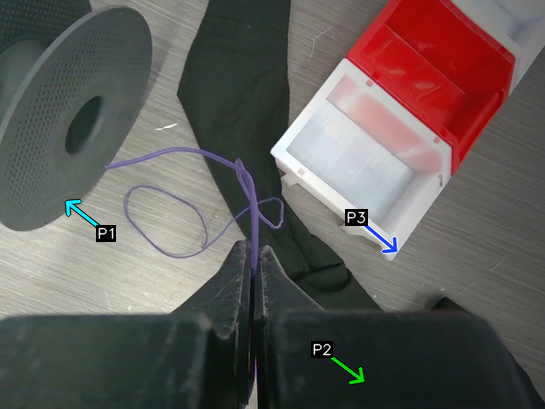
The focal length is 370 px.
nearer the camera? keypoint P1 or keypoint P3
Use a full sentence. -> In the depth comparison of keypoint P1 and keypoint P3, the closer one is keypoint P1.
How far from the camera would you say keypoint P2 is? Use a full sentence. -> Keypoint P2 has a depth from the camera of 31 mm.
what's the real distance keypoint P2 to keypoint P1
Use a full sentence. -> The distance of keypoint P2 from keypoint P1 is about 345 mm.
